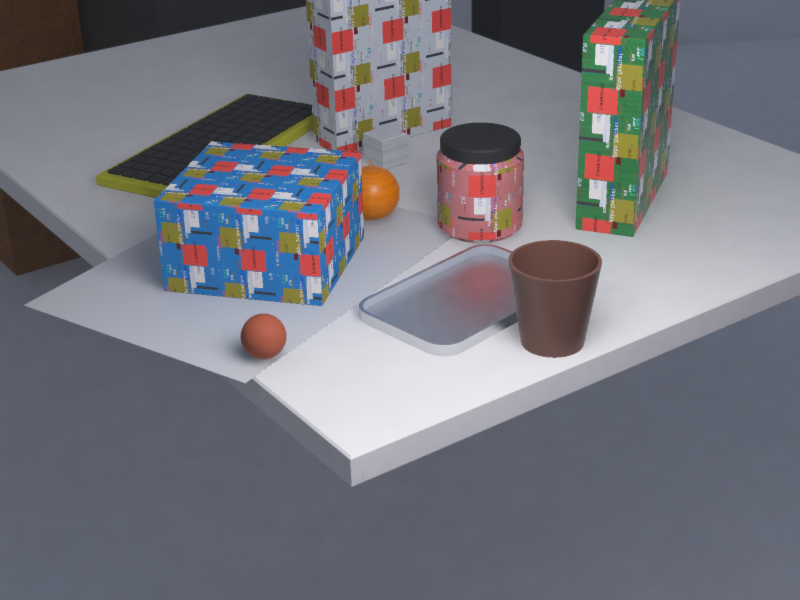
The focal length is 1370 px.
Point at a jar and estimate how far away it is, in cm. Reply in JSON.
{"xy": [480, 182], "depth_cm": 135.0}
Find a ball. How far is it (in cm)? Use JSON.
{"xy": [263, 336], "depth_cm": 116.8}
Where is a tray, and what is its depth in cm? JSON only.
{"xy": [447, 302], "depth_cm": 127.1}
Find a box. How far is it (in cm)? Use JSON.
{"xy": [625, 113], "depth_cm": 133.5}
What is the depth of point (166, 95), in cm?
180.8
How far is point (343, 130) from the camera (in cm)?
159.5
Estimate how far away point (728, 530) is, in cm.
231.6
